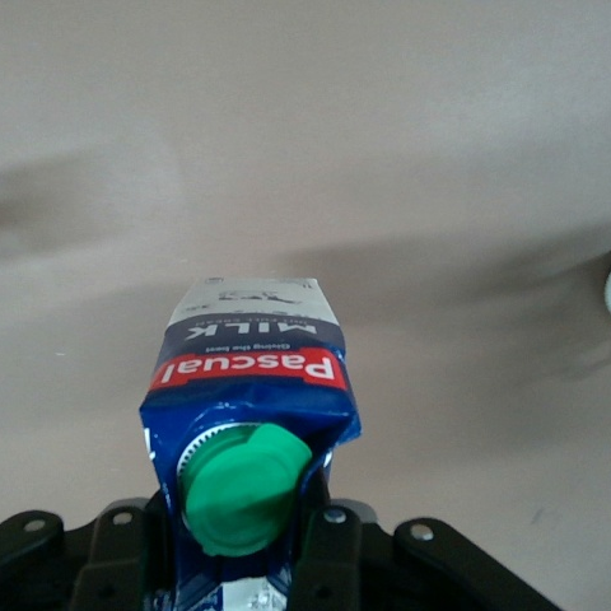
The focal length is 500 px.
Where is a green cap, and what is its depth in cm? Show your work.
Pixel: (239, 477)
Edge pixels: (216, 554), (260, 425)
Span in pixels = sqrt((260 - 216)**2 + (554 - 425)**2) = 136 px
Physical span ~ 3.3 cm
Distance from the camera = focal length * physical span / span in pixels = 500 * 3.3 / 136 = 12.1 cm
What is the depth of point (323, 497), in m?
0.128
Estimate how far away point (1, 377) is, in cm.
46.4
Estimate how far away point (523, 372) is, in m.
0.465
